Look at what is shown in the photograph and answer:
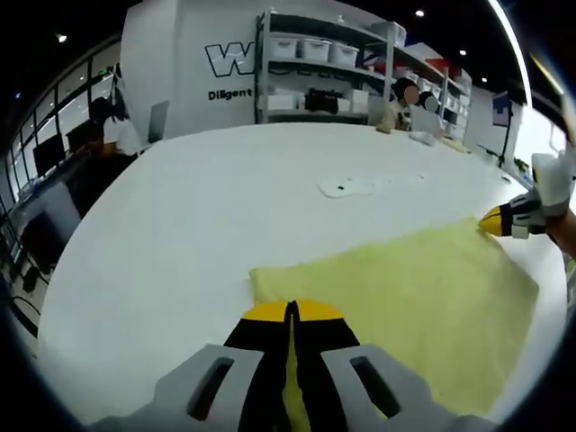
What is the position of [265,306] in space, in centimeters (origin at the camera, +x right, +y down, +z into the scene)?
(-1.5, 5.1, 9.8)

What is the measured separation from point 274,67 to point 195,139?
1869 millimetres

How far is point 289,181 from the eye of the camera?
295 millimetres

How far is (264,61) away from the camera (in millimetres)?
1286

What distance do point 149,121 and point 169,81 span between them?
0.54 metres

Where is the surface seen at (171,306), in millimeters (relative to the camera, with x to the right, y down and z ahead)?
(-98, 73, 120)

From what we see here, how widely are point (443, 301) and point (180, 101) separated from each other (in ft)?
8.33

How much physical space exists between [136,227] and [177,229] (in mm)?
75

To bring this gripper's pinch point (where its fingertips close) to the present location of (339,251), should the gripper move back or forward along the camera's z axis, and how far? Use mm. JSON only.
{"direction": "forward", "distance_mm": 54}

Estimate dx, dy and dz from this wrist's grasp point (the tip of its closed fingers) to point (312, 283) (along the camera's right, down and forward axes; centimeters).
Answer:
(1.9, 0.2, 1.9)

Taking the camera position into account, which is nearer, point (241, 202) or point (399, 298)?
point (399, 298)

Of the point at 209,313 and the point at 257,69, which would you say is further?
the point at 257,69

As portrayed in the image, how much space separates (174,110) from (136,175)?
201.9 centimetres

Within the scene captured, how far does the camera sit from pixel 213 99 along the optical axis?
1.84 m

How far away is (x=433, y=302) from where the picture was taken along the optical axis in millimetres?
118

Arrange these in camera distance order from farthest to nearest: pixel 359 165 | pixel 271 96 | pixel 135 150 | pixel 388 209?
pixel 271 96
pixel 135 150
pixel 359 165
pixel 388 209

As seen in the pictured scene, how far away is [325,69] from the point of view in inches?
69.60

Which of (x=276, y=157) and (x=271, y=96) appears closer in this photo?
(x=276, y=157)

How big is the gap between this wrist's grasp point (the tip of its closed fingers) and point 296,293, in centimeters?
1.1

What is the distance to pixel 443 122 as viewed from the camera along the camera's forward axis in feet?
7.92

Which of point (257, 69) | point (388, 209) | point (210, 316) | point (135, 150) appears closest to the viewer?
point (210, 316)

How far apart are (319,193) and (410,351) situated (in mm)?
223

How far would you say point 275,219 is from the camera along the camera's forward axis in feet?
0.71

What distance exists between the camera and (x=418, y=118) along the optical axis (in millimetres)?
1000

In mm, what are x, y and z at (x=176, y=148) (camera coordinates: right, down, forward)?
(-353, -205, 482)

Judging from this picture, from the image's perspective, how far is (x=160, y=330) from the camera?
101 mm

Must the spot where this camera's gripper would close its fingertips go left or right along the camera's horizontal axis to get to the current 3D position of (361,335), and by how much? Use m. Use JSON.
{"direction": "right", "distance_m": 0.049}
